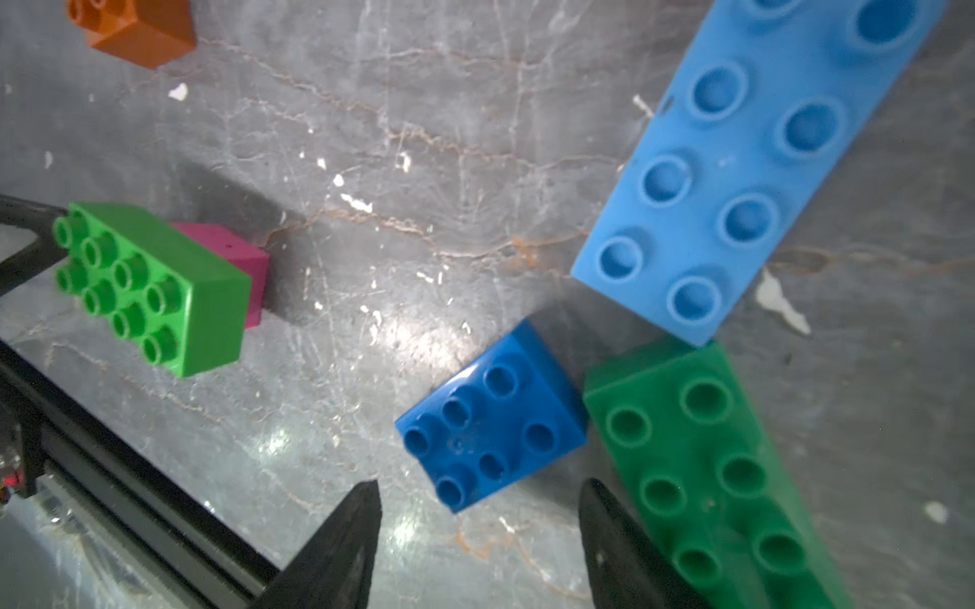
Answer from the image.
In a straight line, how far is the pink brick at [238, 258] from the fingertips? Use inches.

4.6 inches

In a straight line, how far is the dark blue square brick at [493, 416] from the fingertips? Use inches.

0.9 inches

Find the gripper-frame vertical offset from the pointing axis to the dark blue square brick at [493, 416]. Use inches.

0.8 inches up

